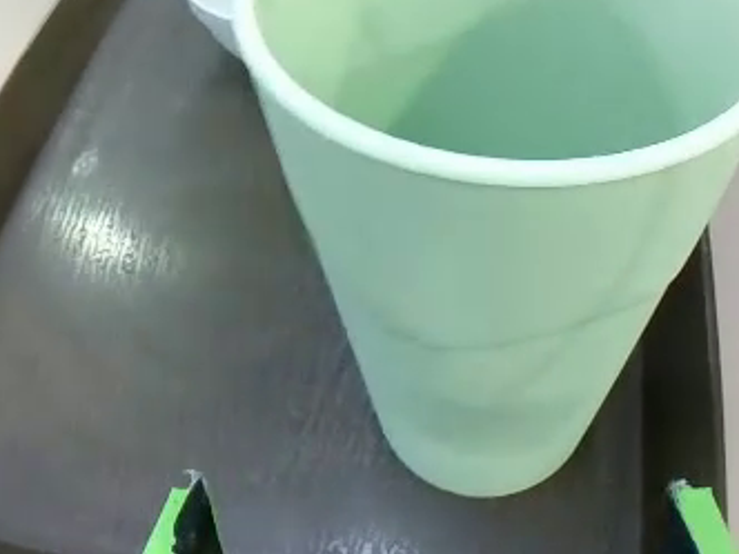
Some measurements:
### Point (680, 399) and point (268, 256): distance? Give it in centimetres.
around 14.7 cm

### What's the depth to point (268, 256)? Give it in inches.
around 11.2 in

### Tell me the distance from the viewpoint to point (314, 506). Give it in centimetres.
around 23.3 cm

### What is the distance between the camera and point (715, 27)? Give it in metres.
around 0.131 m

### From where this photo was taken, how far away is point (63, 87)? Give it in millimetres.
around 348 mm

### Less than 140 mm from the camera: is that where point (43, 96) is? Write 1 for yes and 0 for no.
0

